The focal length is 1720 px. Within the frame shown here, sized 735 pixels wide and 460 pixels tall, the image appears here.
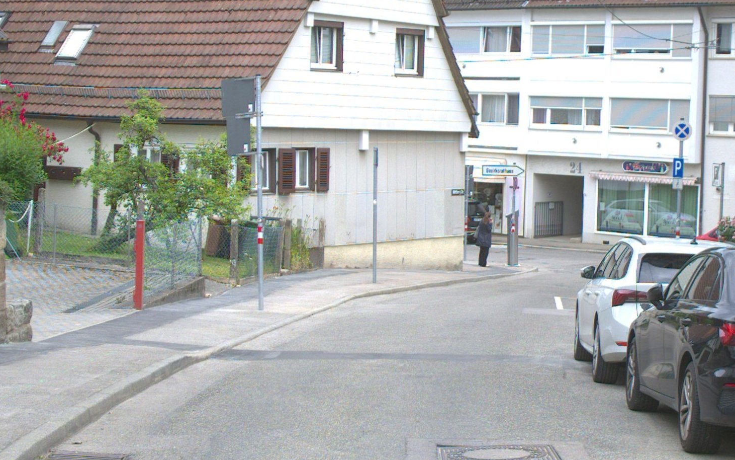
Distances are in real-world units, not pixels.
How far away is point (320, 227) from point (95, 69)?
7.21 m

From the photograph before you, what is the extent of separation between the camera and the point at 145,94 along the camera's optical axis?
41.7 meters

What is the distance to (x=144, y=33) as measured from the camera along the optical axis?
43.4 metres

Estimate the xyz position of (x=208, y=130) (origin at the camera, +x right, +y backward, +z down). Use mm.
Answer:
(-3710, -40273, -2299)

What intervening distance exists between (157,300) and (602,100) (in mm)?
43240

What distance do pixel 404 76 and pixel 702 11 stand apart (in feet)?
75.1

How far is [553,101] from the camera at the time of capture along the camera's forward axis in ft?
224

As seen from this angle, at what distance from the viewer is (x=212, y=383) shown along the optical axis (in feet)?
53.9

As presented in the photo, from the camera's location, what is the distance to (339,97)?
41554 mm

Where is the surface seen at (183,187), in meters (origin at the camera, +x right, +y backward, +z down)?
(-3.93, -36.72, -0.90)

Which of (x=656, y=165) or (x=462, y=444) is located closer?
(x=462, y=444)

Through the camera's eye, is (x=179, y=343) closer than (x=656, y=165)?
Yes

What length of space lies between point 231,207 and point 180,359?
59.9ft

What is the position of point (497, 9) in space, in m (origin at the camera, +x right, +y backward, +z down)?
(5.30, -70.18, -8.91)

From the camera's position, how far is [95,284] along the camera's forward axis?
28202 mm

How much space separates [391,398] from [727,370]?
4277mm

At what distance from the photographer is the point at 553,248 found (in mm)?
63859

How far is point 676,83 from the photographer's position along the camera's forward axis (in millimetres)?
63875

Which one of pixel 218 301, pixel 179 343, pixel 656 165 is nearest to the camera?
pixel 179 343

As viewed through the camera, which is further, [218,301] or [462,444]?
[218,301]

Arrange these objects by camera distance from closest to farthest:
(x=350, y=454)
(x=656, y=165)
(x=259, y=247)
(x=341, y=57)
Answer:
(x=350, y=454)
(x=259, y=247)
(x=341, y=57)
(x=656, y=165)

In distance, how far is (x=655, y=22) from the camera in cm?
6433

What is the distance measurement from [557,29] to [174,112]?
34.2 metres
